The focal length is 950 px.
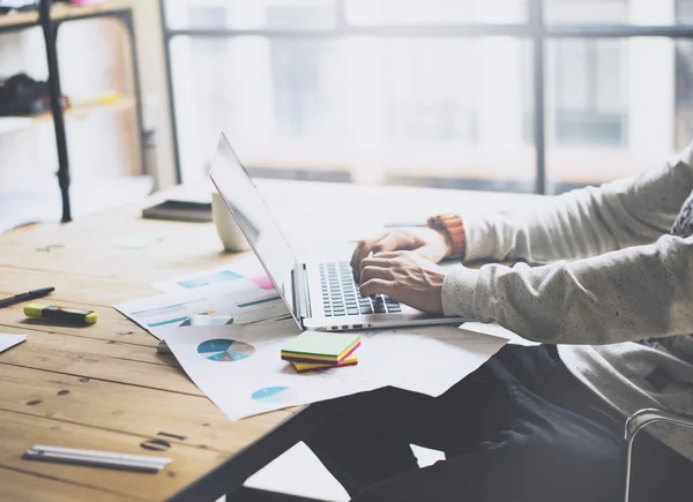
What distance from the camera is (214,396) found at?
1.16 meters

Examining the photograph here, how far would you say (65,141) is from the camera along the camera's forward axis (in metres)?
3.11

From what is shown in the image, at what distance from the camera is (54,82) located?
3.04 m

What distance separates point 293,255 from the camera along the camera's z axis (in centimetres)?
175

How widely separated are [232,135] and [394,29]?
1.77 meters

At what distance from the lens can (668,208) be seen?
1724 mm

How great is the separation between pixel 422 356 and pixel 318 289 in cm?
32

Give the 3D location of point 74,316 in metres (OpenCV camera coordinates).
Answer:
(-0.42, 0.10, 1.47)

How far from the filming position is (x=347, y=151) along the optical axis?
497cm

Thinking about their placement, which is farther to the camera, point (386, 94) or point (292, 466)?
point (386, 94)

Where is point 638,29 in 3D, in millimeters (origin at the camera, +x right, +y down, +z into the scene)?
(917, -697, 2992)

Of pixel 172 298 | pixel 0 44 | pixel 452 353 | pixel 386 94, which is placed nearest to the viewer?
pixel 452 353

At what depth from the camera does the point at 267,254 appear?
156 centimetres

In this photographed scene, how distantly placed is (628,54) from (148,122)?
7.28 ft

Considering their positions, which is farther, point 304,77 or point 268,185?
point 304,77

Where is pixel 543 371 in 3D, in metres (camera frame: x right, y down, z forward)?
(0.32, 0.20, 1.56)

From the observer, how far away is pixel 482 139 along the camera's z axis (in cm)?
468

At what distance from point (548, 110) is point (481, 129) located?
1.46 m

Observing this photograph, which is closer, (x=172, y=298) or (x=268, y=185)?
(x=172, y=298)

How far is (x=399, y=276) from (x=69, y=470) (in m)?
0.61

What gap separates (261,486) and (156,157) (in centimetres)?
198

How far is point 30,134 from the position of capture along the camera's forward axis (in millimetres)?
3496

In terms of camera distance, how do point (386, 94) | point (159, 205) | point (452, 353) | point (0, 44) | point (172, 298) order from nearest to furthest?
point (452, 353), point (172, 298), point (159, 205), point (0, 44), point (386, 94)
